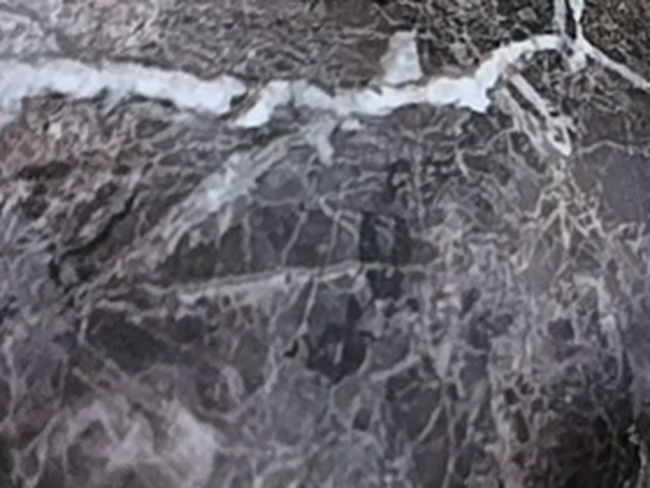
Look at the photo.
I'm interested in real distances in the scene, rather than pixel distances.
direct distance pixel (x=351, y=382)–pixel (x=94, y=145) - 48 millimetres.
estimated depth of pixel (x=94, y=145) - 98 millimetres.
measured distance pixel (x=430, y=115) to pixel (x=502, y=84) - 24 millimetres.
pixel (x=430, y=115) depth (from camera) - 137 millimetres.
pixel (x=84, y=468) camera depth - 87 millimetres.
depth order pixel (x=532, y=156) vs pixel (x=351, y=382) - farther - Pixel (x=532, y=156).
